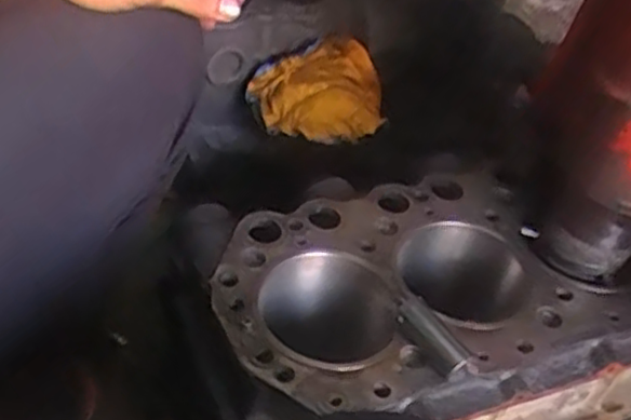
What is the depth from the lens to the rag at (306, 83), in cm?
83.4
